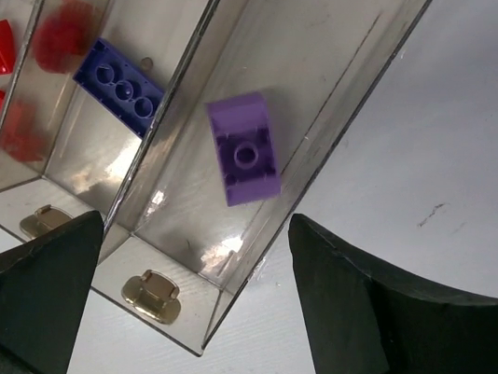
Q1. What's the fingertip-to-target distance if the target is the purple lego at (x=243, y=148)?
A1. 0.066 metres

